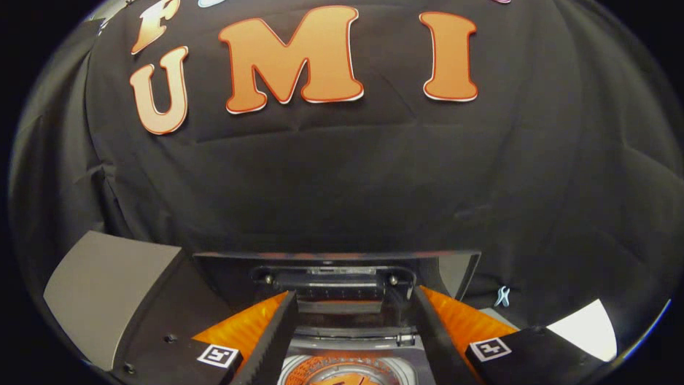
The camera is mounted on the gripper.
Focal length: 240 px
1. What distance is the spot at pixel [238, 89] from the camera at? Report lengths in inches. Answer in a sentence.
The camera is separated from the spot at pixel [238, 89] by 22.0 inches.
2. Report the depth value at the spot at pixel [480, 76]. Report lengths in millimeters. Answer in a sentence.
From where the picture was taken, the spot at pixel [480, 76] is about 510 millimeters away.
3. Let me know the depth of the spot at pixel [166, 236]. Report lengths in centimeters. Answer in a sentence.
In this image, the depth of the spot at pixel [166, 236] is roughly 86.9 centimeters.
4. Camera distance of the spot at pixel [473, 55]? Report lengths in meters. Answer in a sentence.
The depth of the spot at pixel [473, 55] is 0.479 meters.
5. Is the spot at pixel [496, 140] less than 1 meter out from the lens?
Yep
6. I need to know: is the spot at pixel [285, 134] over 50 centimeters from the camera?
Yep
